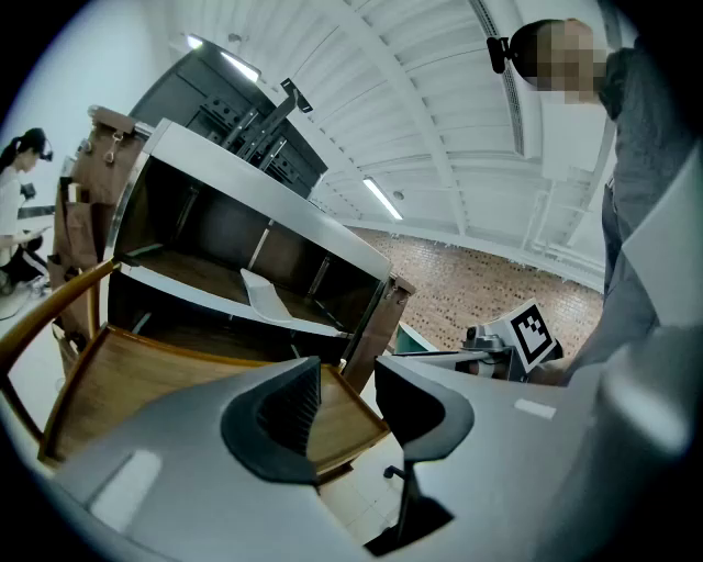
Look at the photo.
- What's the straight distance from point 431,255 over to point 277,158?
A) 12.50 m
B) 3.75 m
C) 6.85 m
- B) 3.75 m
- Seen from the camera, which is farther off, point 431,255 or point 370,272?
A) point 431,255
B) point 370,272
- A) point 431,255
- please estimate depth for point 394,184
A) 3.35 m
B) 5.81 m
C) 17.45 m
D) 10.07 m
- A) 3.35 m
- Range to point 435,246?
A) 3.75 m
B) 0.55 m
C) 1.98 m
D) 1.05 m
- A) 3.75 m
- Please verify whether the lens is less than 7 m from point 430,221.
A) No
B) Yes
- B) Yes
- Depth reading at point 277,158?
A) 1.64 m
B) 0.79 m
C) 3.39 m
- B) 0.79 m
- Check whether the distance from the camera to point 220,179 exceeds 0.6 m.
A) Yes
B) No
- B) No
